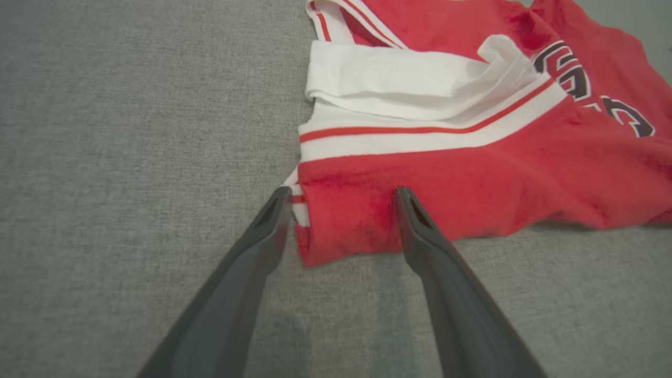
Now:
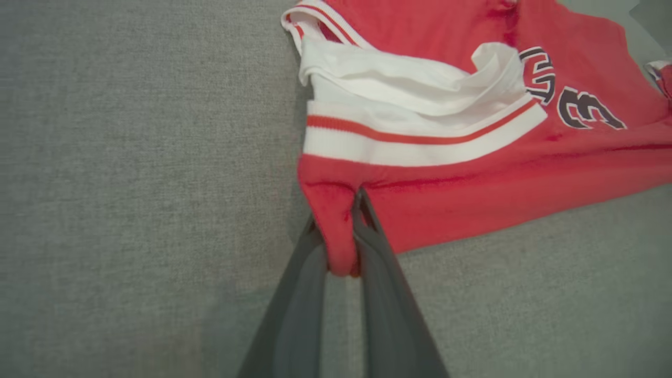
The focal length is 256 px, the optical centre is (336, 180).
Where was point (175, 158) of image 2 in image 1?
[151, 181]
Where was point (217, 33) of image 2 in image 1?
[223, 50]
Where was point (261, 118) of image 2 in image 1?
[259, 141]
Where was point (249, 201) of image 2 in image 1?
[229, 239]
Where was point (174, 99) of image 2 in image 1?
[164, 115]
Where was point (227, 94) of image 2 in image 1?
[224, 113]
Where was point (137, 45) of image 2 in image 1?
[138, 59]
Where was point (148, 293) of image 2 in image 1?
[89, 347]
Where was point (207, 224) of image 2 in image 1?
[174, 265]
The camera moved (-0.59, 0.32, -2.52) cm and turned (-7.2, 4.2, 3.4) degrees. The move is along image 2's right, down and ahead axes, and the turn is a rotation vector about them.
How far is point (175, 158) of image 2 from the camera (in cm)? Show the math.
Same point in image 1: (151, 181)
Lens distortion: small
With the camera's turn undone = (151, 181) rotated by (7.2, -4.2, -3.4) degrees = (119, 160)
Disparity in x = 119 − 175 = -56 px
Pixels from centre = 119 − 336 = -217 px
Depth = (focal length × move right − pixels from centre × move ahead) ÷ disparity = (256 × (-0.59) − (-217) × (-2.52)) ÷ (-56) = (-151.04 − 546.84) ÷ (-56) = -697.88 ÷ (-56) = 12.5 cm
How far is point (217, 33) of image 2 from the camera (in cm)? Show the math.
Same point in image 1: (223, 50)
Lens distortion: small
With the camera's turn undone = (223, 50) rotated by (7.2, -4.2, -3.4) degrees = (180, 9)
Disparity in x = 180 − 217 = -37 px
Pixels from centre = 180 − 336 = -156 px
Depth = (focal length × move right − pixels from centre × move ahead) ÷ disparity = (256 × (-0.59) − (-156) × (-2.52)) ÷ (-37) = (-151.04 − 393.12) ÷ (-37) = -544.16 ÷ (-37) = 14.7 cm
